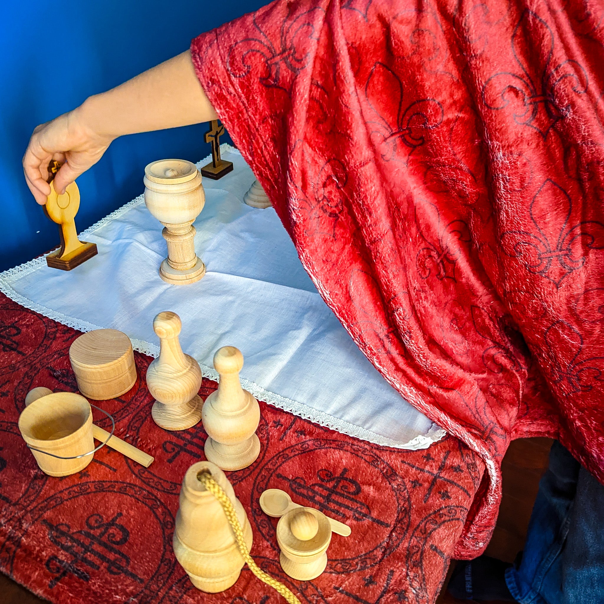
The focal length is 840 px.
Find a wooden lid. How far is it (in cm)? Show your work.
Pixel: (99, 348)
Edge pixels: (69, 356), (130, 341)
Size in pixels = sqrt((130 - 69)**2 + (356 - 341)**2) = 63 px
True size ~ 5.4 cm
Distance from the camera = focal length * true size / size in pixels = 840 * 5.4 / 63 = 72.0 cm
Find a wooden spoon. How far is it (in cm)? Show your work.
Pixel: (285, 504)
Edge pixels: (260, 496), (349, 531)
Size in pixels = sqrt((349 - 260)**2 + (531 - 496)**2) = 96 px
True size ~ 7.4 cm
Distance from the camera = focal length * true size / size in pixels = 840 * 7.4 / 96 = 64.8 cm
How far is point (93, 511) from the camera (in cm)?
64.7
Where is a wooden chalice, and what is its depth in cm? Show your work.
Pixel: (176, 216)
Edge pixels: (169, 159), (185, 284)
Size in pixels = sqrt((185 - 169)**2 + (284 - 159)**2) = 126 px
True size ~ 12.7 cm
Distance from the camera = focal length * true size / size in pixels = 840 * 12.7 / 126 = 84.7 cm
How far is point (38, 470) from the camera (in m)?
0.672
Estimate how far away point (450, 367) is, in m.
0.712
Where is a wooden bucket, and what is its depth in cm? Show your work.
Pixel: (59, 432)
Edge pixels: (50, 394), (69, 474)
Size in pixels = sqrt((69 - 50)**2 + (474 - 394)**2) = 82 px
True size ~ 6.4 cm
Distance from the camera = focal length * true size / size in pixels = 840 * 6.4 / 82 = 65.6 cm
